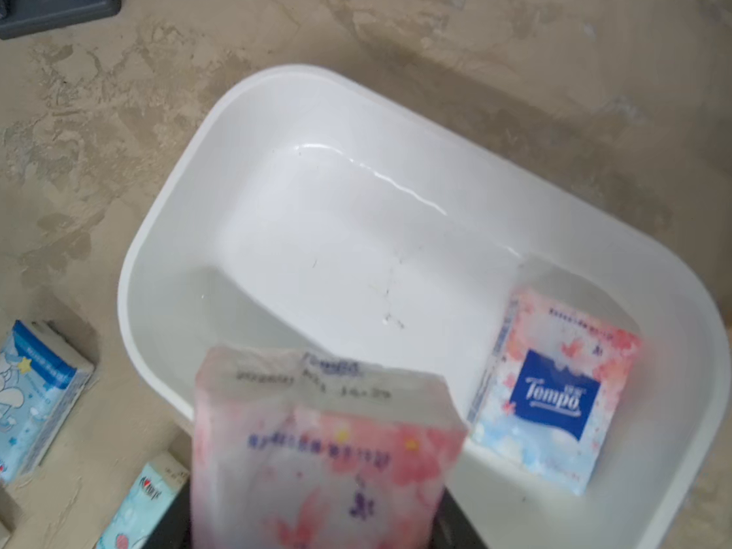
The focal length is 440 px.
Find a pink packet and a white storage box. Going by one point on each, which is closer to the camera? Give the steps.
Pink packet: pixel (326, 441), depth ≈ 6.7 cm
White storage box: pixel (343, 232), depth ≈ 26.4 cm
Comparison: 6.7 < 26.4
Answer: pink packet
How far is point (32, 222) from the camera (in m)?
0.313
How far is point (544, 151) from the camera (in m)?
0.252
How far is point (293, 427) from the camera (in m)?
0.067
